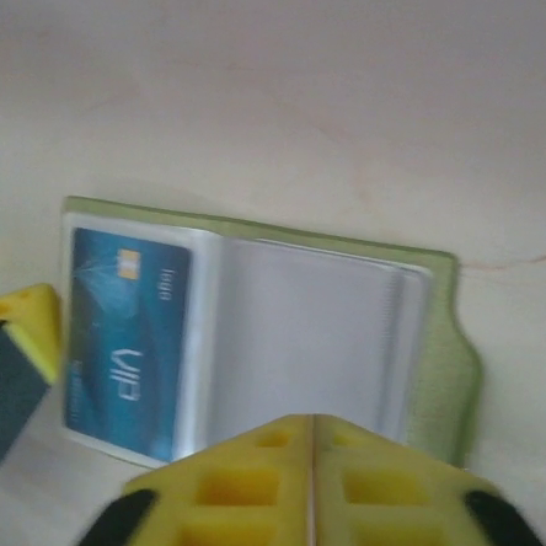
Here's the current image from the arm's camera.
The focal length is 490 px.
From end to end, how long is the blue credit card, in meters? Reply in plain English.
Answer: I'd say 0.085m.
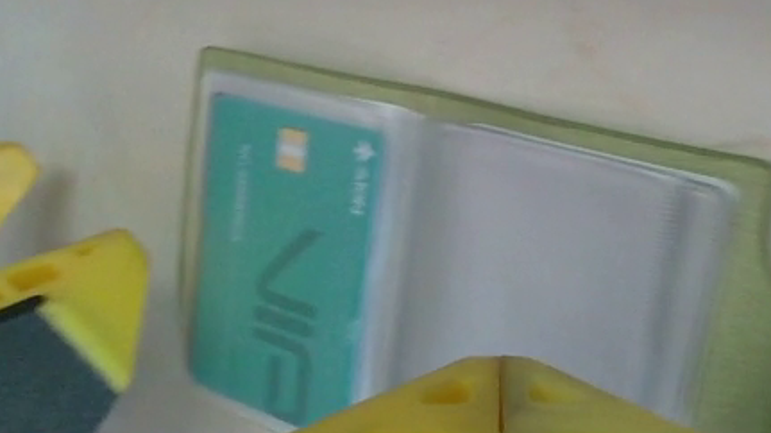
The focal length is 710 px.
From end to end, how long is the teal credit card, in meters? Reply in plain English.
Answer: I'd say 0.085m.
